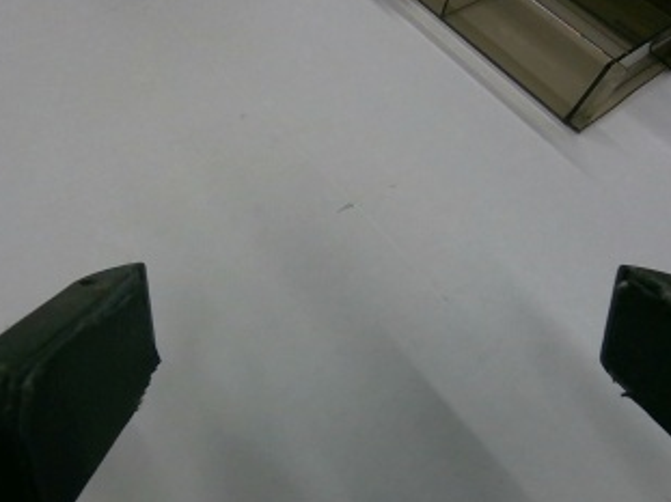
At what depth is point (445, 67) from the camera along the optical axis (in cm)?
19.1

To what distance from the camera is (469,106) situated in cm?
18.1

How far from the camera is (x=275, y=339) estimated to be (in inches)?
4.98

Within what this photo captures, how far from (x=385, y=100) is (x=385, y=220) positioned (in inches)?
2.15

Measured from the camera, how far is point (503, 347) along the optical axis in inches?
5.26

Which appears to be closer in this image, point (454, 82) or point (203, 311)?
point (203, 311)

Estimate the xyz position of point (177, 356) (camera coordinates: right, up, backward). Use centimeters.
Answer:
(-4.1, -2.7, -12.1)

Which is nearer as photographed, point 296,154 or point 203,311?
point 203,311

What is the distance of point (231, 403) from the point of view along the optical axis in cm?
11.7

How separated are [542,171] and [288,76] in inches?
3.95

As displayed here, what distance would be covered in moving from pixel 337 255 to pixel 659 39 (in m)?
0.147

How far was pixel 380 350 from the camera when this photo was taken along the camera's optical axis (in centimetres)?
12.9

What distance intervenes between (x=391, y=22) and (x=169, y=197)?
0.125m

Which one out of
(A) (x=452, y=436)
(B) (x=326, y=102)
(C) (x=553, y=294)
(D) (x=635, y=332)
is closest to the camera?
(D) (x=635, y=332)

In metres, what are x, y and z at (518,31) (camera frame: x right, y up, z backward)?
(0.070, 0.084, -0.178)

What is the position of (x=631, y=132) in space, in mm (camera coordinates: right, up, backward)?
(119, 48, -187)

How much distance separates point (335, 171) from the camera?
157 mm

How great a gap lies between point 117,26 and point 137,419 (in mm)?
146

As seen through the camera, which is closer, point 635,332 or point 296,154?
point 635,332

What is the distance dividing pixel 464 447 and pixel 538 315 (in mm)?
47

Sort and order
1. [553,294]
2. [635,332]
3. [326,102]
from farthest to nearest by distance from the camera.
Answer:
[326,102] > [553,294] > [635,332]

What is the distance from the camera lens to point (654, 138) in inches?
7.34

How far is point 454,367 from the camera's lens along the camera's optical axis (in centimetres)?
12.9
